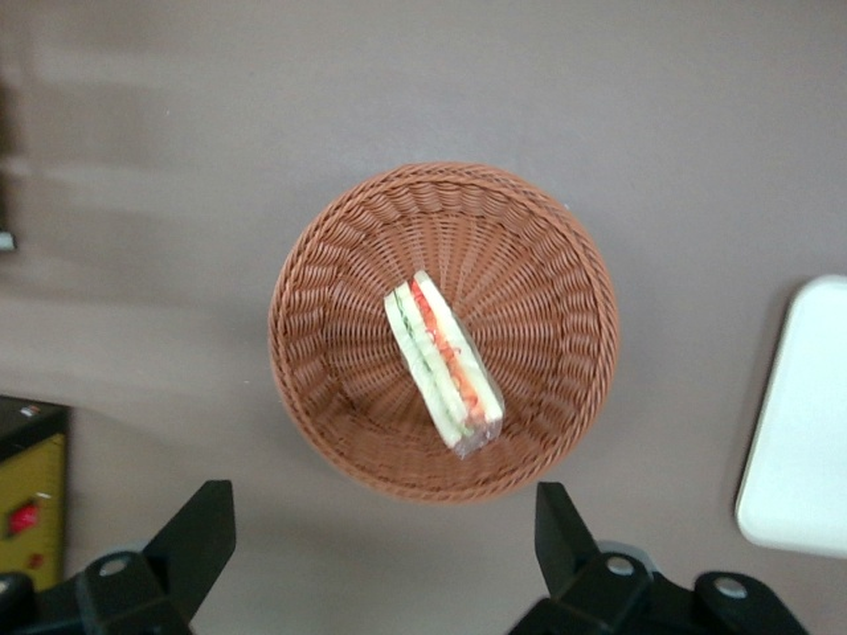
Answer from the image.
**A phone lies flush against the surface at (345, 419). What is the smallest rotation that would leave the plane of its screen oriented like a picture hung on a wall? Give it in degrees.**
32

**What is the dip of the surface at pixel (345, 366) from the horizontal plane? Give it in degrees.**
3

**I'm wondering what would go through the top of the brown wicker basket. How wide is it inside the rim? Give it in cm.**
27.3

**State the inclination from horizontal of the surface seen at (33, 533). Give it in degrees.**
88

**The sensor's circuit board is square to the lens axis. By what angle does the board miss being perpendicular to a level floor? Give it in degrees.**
81

